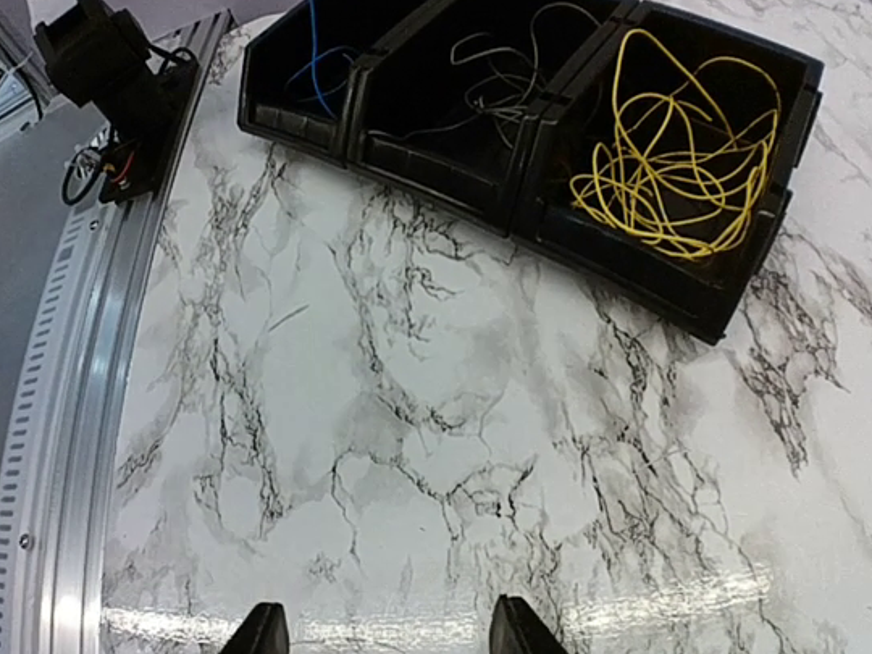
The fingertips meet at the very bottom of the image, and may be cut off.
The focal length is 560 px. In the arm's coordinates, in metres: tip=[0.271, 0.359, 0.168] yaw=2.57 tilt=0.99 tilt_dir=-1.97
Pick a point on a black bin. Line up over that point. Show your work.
Black bin: pixel (698, 294)
Going straight down, the gripper lands at: (475, 627)
Error right in the image ≈ 0.117 m
Error up in the image ≈ 0.129 m
Image right, in the arm's axes = (cos(yaw), sin(yaw)) = (cos(2.57), sin(2.57)) = (-0.841, 0.541)
Image up, in the arm's axes = (-sin(yaw), cos(yaw)) = (-0.541, -0.841)
Move = error right * image right + error up * image up = 0.117 * (-0.841, 0.541) + 0.129 * (-0.541, -0.841) = (-0.168, -0.045) m
Target = tip + move = (0.271, 0.359) + (-0.168, -0.045) = (0.103, 0.314) m
Length of the move = sqrt((-0.168)^2 + (-0.045)^2) = 0.174 m
Already lined up (within 0.02 m)? 0.174 >= 0.02, so no
